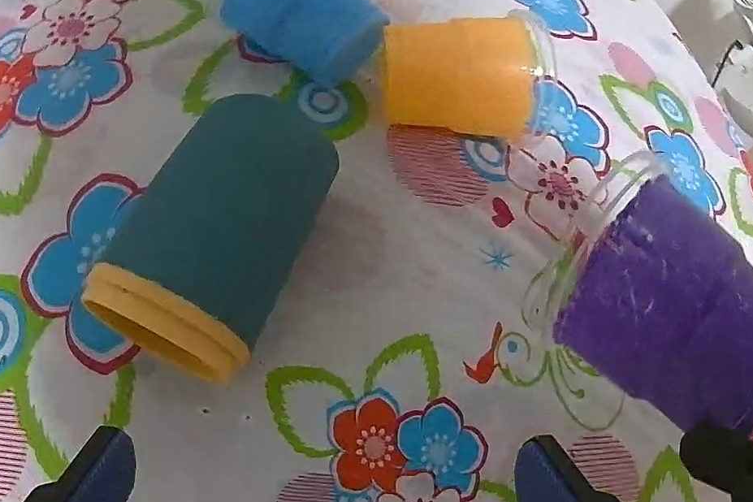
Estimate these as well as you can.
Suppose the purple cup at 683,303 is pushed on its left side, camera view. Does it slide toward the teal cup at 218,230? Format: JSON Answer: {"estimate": "no"}
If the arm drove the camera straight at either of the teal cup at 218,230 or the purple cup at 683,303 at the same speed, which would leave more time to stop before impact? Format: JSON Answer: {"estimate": "the teal cup"}
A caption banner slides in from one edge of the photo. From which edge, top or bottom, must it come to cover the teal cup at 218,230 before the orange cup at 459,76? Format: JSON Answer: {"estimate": "bottom"}
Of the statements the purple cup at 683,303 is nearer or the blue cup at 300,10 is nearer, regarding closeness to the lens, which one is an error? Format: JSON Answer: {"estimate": "the blue cup is nearer"}
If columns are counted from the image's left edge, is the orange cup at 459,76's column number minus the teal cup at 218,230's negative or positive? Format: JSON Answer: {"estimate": "positive"}
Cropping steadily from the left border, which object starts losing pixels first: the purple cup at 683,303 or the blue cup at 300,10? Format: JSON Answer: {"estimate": "the blue cup"}
